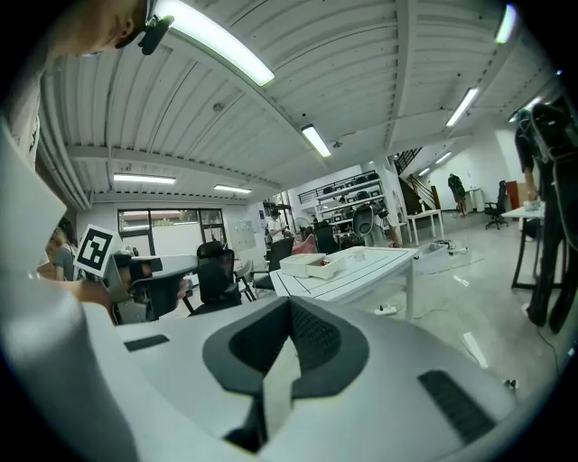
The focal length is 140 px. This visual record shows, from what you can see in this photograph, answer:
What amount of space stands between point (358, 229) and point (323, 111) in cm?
202.9

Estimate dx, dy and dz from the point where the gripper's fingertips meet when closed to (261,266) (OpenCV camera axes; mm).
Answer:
(-513, 662, 2375)

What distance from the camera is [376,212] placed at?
1.661 m

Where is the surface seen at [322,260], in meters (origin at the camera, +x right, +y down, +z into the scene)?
(0.189, 0.177, 0.738)

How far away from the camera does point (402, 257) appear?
590mm

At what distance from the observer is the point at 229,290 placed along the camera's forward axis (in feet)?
3.455

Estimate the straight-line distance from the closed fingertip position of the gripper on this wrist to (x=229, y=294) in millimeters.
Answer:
1199

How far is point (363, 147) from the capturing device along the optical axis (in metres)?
3.138

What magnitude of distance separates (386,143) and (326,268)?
4.091 meters

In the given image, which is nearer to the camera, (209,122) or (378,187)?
(209,122)

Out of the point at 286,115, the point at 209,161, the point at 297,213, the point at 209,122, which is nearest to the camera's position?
the point at 209,122

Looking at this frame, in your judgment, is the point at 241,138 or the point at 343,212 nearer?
the point at 241,138

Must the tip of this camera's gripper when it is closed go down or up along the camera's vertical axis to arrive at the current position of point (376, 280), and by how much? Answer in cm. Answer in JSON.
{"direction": "down", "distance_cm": 16.4}

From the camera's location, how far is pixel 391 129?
7.219 ft

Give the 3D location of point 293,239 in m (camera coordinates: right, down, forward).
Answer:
(0.055, 0.149, 1.863)

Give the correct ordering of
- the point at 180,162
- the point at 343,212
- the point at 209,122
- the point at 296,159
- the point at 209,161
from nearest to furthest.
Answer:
1. the point at 209,122
2. the point at 180,162
3. the point at 209,161
4. the point at 296,159
5. the point at 343,212

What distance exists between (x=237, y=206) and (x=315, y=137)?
3923 mm

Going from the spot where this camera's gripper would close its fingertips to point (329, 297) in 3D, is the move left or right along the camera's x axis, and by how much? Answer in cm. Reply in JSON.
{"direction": "right", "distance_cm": 15.3}

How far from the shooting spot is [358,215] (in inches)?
68.61

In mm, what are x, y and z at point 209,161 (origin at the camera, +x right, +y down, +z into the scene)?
(-1710, -1448, 2527)

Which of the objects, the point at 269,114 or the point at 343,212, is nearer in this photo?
the point at 269,114

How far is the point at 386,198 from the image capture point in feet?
10.554

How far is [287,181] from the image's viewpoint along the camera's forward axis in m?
4.747

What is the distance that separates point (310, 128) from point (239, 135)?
3.998 feet

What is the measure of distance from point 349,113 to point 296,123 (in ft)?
3.282

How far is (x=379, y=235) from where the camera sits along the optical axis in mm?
1645

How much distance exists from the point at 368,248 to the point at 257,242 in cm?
461.5
